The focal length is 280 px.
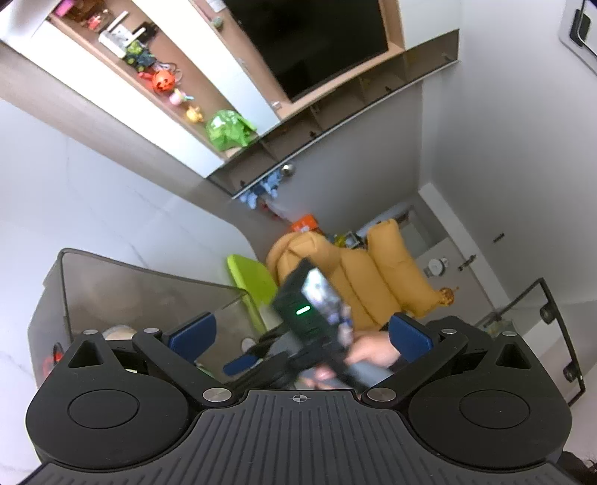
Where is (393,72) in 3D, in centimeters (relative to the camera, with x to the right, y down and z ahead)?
(86.1, -154.7, 202.9)

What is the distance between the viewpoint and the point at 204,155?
1881 mm

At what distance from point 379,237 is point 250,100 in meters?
1.21

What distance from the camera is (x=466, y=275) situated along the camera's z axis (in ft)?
14.20

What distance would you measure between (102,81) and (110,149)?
0.42m

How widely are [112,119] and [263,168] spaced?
136.7cm

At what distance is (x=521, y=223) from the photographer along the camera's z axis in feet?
8.60

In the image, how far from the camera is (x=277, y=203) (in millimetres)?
3106

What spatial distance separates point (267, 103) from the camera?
68.05 inches

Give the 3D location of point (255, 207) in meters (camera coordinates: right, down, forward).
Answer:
(-0.427, -0.406, 2.888)

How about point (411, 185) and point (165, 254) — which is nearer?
point (165, 254)

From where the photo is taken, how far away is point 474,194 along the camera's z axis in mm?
3344

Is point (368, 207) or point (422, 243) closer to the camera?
point (368, 207)

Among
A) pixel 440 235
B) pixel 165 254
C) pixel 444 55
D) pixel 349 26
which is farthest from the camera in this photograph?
pixel 440 235

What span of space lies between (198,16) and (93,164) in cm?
119.0

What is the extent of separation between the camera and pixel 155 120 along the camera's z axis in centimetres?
143.7

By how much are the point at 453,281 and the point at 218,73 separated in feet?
15.64

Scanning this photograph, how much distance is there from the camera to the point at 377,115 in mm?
2475

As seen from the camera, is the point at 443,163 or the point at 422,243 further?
the point at 422,243

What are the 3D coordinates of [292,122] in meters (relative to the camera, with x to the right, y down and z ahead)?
(-0.033, -1.042, 2.178)

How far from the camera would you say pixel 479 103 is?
209.8cm

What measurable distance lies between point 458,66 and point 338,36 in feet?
4.64

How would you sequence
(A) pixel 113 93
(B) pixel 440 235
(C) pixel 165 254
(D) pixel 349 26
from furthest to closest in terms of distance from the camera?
1. (B) pixel 440 235
2. (D) pixel 349 26
3. (A) pixel 113 93
4. (C) pixel 165 254
